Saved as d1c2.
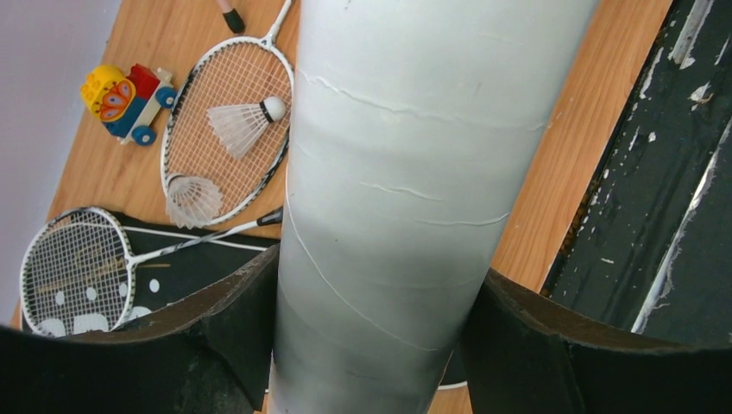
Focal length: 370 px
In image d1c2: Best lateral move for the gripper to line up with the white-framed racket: left.
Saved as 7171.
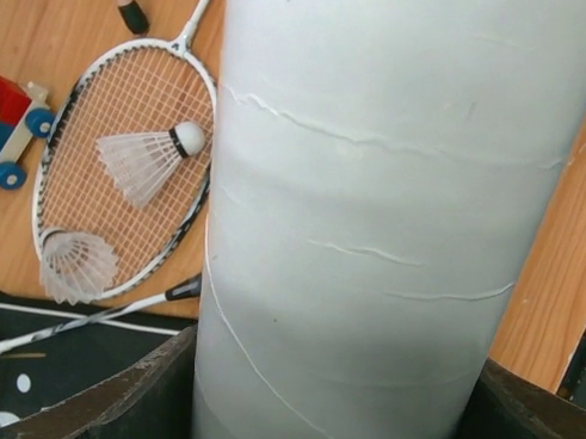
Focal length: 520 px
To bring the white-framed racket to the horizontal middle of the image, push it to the right.
